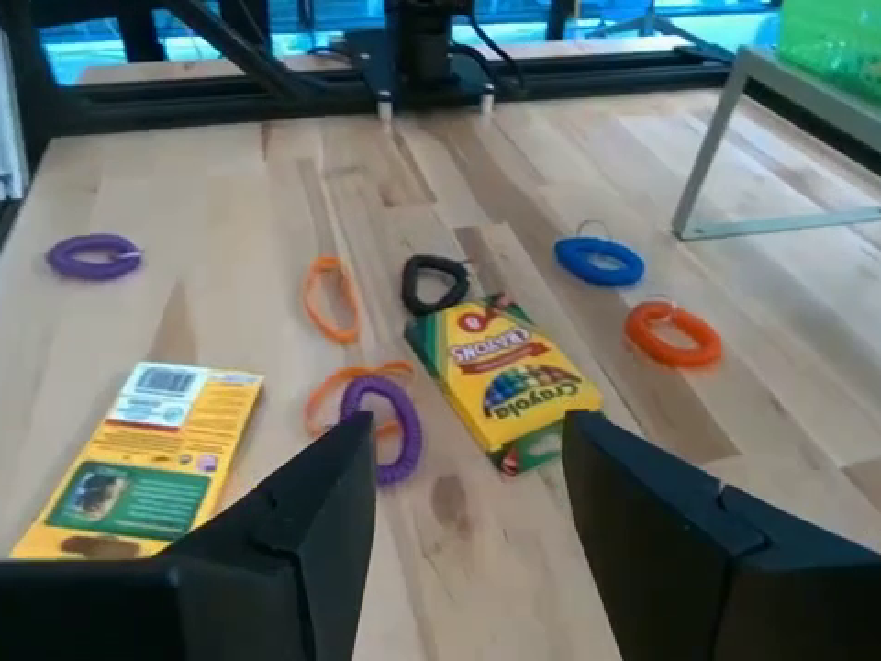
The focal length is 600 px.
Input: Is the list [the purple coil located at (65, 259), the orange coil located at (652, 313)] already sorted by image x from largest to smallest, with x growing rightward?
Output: no
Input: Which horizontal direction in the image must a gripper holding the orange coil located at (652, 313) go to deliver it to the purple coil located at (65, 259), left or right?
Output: left
